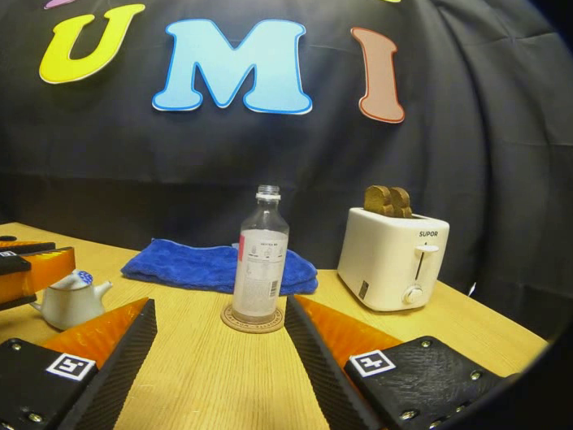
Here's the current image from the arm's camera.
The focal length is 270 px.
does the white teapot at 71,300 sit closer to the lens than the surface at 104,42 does Yes
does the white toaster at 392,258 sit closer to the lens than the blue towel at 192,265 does Yes
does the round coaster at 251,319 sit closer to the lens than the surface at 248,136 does Yes
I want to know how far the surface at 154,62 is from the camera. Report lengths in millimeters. 449 millimeters
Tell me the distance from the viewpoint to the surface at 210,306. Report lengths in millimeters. 352 millimeters
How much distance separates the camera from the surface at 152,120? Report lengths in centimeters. 47.1 centimeters
